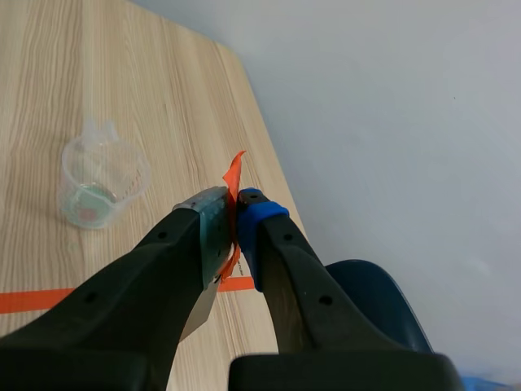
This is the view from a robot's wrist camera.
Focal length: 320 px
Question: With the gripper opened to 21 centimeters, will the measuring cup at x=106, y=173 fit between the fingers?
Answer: yep

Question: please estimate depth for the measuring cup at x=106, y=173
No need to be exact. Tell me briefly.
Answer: Measured from the camera, the measuring cup at x=106, y=173 is 41 centimeters away.

